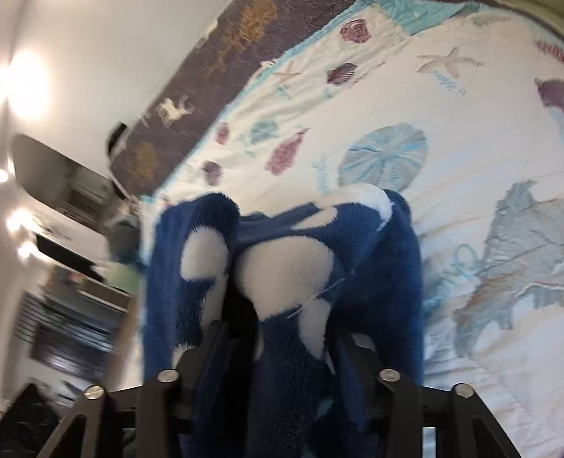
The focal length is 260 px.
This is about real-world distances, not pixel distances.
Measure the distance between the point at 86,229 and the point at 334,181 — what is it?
3.247 metres

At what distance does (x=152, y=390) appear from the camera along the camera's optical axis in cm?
5.9

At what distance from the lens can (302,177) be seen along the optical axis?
347 millimetres

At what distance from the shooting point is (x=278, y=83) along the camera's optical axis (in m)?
0.705

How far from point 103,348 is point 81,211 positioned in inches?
89.36

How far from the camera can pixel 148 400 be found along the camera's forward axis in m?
0.055

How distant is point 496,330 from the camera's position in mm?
106

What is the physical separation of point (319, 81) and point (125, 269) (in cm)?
131.2

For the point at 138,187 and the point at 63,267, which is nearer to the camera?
the point at 138,187

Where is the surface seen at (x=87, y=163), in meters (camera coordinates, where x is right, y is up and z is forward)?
(-1.511, 0.567, 1.603)

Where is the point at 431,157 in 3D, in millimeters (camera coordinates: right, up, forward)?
(138, 71, 210)

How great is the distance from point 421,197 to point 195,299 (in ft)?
0.613

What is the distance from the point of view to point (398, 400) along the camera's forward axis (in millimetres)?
57

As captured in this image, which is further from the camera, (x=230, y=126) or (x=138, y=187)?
(x=138, y=187)

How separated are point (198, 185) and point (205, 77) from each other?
0.501 meters

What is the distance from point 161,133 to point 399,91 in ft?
4.065

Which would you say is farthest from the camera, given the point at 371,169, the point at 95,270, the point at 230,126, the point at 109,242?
the point at 95,270

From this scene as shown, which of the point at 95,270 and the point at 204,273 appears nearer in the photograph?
the point at 204,273

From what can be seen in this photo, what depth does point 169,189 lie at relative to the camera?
1.199 metres

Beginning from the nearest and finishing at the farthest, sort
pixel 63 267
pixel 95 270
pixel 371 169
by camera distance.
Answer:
1. pixel 371 169
2. pixel 95 270
3. pixel 63 267

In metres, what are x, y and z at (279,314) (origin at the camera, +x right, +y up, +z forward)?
(-0.001, -0.033, 0.097)

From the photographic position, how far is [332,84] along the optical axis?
1.950 ft

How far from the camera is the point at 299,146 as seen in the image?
406 mm
